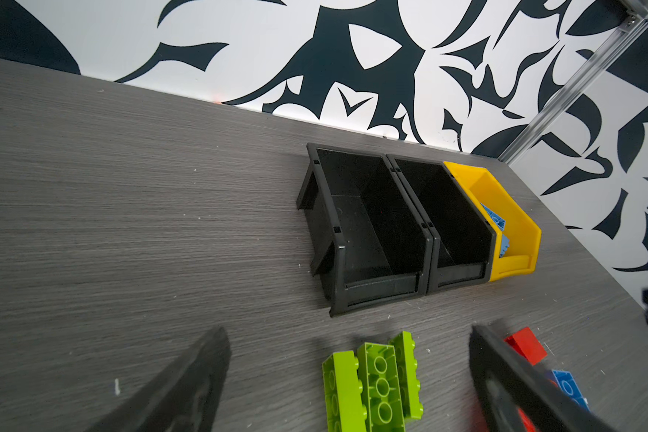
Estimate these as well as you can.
Out of the lime green lego at (409, 384) and the lime green plastic brick at (343, 384), the one positioned closer to the gripper's fingertips is the lime green plastic brick.
On the horizontal axis of the image, the outer black bin at (372, 241) is positioned relative to the gripper on the right.
toward the outer black bin at (372, 241), the camera-relative depth direction for the lime green lego at (409, 384): farther
Along the image's vertical axis, the outer black bin at (372, 241) is displaced from the lime green lego at (409, 384) in this direction: up.
